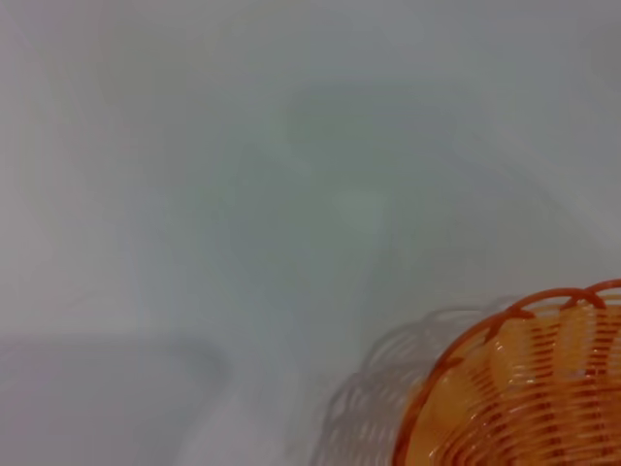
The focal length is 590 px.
Query: Give me the range from the camera to the basket at (x=523, y=388). Give it in mm.
Result: 228 millimetres.
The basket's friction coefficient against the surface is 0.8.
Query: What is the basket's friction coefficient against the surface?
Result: It is 0.8.
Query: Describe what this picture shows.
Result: An orange-brown woven basket with a looped rim sits partly in view at the lower right on a pale, slightly shiny surface.
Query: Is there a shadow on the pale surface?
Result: Yes, a shadow falls on the pale surface.
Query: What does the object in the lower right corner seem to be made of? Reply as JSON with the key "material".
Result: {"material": "woven plastic or wicker"}
